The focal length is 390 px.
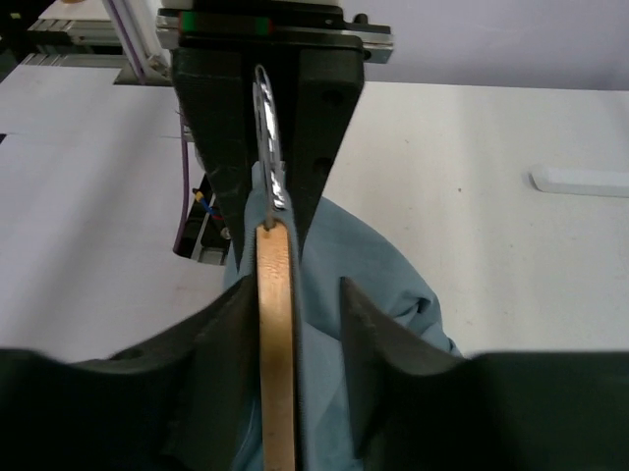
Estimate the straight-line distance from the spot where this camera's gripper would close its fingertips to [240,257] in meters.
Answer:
0.046

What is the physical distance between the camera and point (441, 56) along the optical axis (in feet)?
2.199

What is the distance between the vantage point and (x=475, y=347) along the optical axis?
41.3cm

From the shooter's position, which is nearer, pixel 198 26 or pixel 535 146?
pixel 198 26

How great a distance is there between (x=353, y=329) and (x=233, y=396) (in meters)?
0.037

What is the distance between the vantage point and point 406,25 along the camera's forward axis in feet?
2.085

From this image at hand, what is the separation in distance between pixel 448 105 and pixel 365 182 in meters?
0.227

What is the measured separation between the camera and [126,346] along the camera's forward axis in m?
0.435

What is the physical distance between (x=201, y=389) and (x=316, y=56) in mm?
105

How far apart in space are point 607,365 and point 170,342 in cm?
7.6

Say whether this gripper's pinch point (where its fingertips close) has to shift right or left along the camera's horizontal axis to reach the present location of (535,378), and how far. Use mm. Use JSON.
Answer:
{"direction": "right", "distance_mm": 25}

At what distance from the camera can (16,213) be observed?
0.561 m

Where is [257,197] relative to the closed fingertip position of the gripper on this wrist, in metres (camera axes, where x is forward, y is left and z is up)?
(0.007, 0.017, 0.034)

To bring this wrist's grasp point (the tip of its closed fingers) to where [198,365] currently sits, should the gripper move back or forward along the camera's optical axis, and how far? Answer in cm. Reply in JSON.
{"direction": "back", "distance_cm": 7.7}

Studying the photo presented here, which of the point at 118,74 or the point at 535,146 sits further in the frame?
the point at 118,74

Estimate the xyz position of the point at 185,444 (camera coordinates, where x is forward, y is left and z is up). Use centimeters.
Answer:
(6.9, 2.4, -3.7)

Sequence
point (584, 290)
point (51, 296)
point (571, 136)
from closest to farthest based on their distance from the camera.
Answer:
point (584, 290), point (51, 296), point (571, 136)

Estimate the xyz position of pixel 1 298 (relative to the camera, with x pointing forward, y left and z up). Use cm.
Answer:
(48.0, 39.6, -7.3)

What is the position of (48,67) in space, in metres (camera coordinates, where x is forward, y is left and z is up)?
(0.788, 0.552, 0.361)

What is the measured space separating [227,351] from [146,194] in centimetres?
53.3

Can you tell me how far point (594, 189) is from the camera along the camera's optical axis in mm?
513

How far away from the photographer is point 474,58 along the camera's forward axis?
0.666 meters

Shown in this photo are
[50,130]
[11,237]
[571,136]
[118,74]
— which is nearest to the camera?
[11,237]

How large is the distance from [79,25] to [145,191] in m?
0.517

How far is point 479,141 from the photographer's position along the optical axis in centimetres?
59.2

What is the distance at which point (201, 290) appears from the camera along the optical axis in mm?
470
